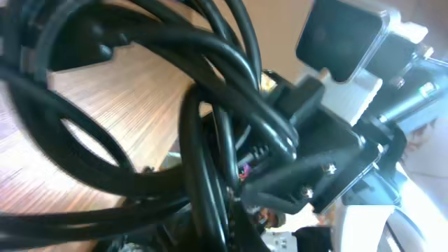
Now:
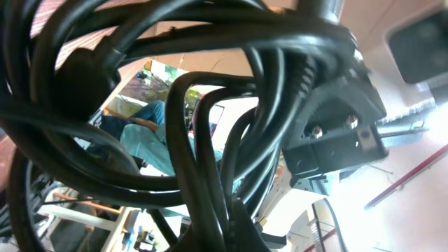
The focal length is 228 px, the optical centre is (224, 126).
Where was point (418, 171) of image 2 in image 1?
out of view
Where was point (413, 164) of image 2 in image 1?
out of view
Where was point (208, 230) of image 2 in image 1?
on the gripper
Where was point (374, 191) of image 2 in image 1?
out of view
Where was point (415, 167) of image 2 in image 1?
out of view
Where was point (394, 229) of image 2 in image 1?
out of view
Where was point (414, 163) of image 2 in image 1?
out of view
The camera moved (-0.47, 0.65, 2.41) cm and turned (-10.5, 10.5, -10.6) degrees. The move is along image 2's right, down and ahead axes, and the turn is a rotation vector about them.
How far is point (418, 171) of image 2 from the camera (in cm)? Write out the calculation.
Same point in image 1: out of view, so can't triangulate
Depth ~ 256.1 cm
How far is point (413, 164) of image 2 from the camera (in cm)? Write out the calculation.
Same point in image 1: out of view, so can't triangulate
Depth ~ 260.9 cm
